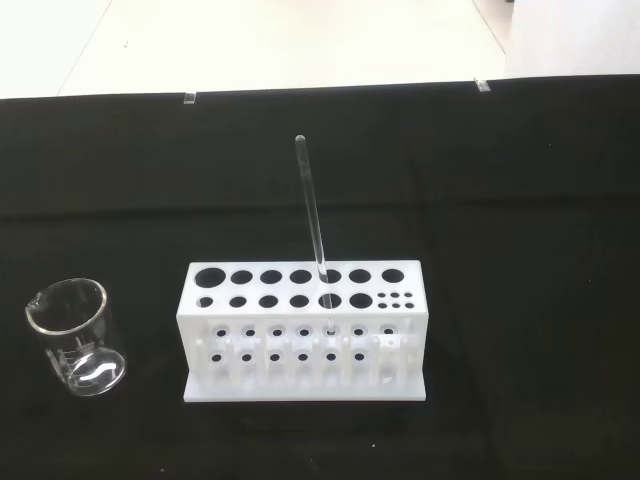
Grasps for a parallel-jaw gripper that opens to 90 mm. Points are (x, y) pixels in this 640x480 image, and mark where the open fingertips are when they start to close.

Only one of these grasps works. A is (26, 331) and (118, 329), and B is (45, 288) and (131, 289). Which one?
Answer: A

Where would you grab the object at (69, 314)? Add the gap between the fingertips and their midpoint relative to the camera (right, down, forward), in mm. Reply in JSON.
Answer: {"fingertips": [[24, 346], [123, 306]], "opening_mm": 90, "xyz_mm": [-230, 79, 571]}

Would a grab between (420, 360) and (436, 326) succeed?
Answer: No

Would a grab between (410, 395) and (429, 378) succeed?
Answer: No

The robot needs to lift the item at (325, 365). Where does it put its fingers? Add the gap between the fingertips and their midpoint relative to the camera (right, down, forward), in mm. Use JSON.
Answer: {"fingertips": [[275, 173], [321, 179]], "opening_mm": 39, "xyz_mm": [-20, -51, 488]}

